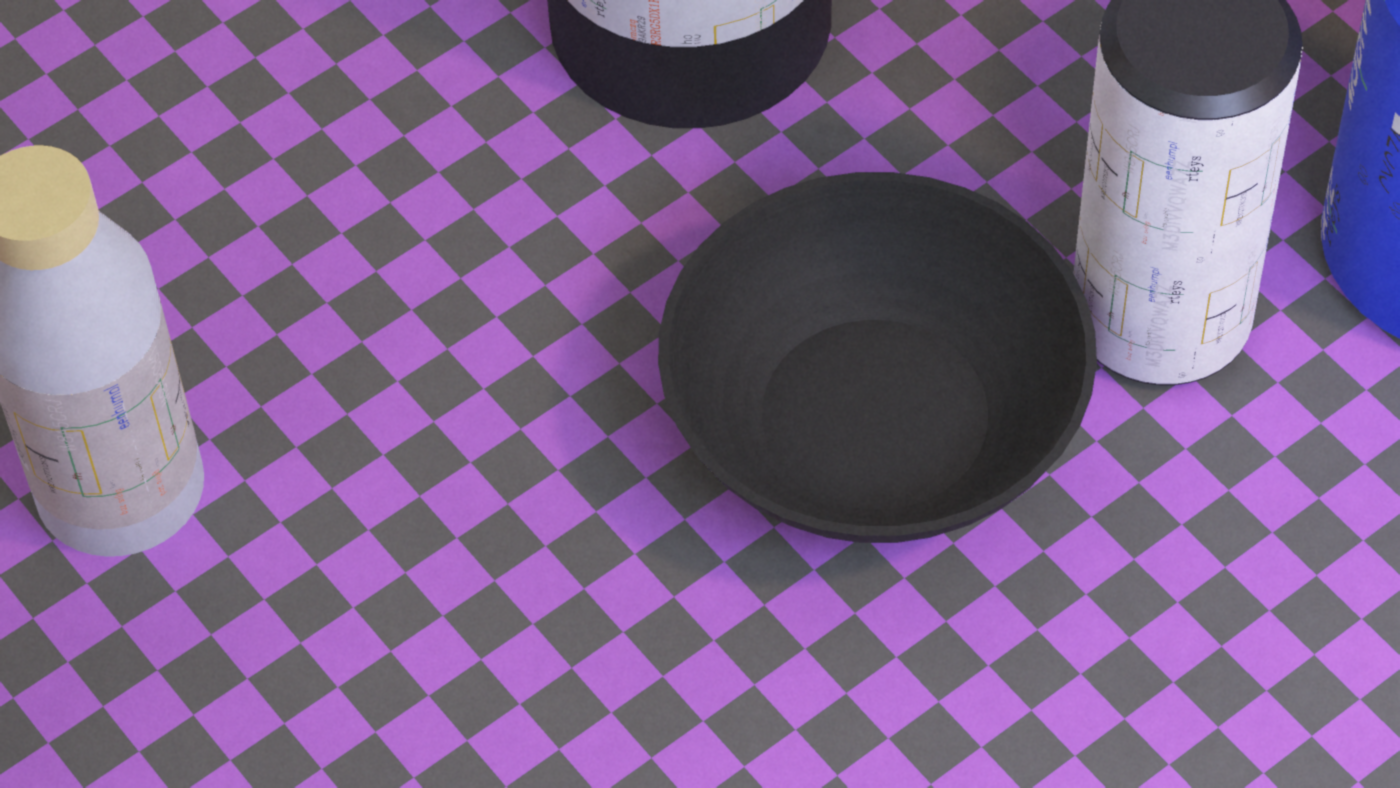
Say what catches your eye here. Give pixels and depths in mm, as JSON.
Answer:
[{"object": "bottle", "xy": [88, 365], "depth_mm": 946}, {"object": "bowl", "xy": [877, 356], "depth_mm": 1050}]

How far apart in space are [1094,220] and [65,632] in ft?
1.012

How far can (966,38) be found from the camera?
44.04 inches

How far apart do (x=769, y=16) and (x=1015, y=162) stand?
3.49 inches

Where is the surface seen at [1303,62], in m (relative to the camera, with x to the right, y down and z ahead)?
(0.185, -0.102, 1.110)

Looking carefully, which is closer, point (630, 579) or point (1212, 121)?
point (1212, 121)

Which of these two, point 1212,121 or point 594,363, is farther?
point 594,363

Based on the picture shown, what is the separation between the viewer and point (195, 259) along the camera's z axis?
108.0cm

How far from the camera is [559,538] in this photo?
1.024 m

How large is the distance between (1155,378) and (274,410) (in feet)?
0.835

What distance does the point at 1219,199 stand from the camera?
96.8 cm

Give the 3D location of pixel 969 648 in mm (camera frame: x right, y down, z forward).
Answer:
(75, 70, 1001)

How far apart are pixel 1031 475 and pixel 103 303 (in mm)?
254

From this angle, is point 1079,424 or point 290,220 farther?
point 290,220

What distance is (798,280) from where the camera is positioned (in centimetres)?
105.3

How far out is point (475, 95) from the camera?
111.1 centimetres

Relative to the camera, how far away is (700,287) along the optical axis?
1.032m

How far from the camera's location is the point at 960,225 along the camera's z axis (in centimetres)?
104.5
